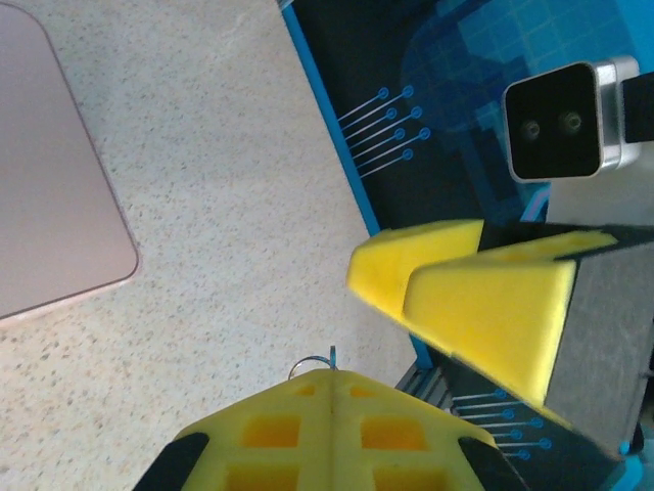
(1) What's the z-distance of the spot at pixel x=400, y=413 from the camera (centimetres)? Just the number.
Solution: 7.0
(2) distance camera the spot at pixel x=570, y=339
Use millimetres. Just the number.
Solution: 94
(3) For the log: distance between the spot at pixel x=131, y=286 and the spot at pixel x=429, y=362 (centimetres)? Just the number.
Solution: 53.9
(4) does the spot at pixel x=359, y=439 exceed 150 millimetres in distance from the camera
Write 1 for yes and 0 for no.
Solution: 0
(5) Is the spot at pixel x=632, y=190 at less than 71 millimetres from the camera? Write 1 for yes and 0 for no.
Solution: 0
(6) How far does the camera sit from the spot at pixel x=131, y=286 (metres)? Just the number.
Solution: 0.323
